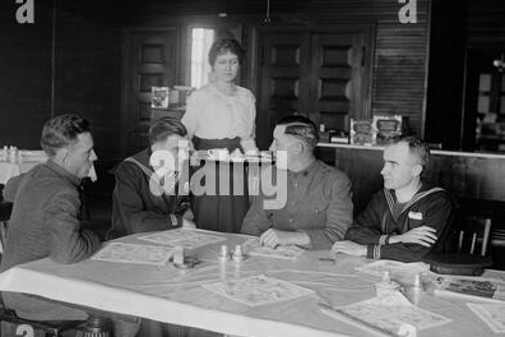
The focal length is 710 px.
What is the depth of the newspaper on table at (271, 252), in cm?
329.7
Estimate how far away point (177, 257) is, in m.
2.980
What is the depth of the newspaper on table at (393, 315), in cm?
238.7
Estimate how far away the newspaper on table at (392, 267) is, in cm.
304.2
